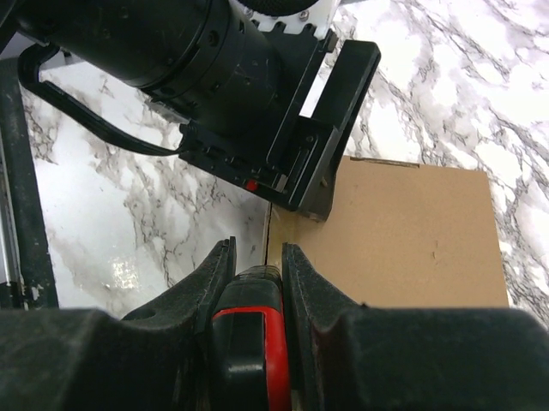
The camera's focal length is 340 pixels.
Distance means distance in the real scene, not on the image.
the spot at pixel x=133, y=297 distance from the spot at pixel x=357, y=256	189 mm
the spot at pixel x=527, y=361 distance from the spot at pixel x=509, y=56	523 mm
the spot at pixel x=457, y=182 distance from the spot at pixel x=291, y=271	231 mm
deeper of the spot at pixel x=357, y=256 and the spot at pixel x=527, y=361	the spot at pixel x=357, y=256
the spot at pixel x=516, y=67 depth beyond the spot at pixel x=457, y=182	140 mm
